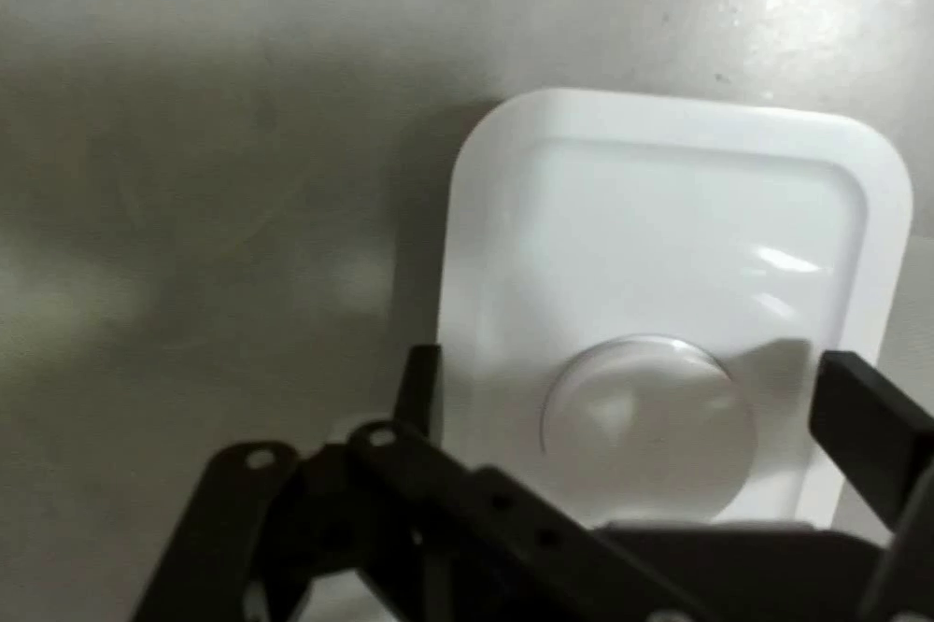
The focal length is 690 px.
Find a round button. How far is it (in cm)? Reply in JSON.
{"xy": [647, 419], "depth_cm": 18.7}
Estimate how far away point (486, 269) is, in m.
0.17
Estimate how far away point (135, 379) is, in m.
0.20
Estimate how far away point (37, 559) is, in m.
0.22
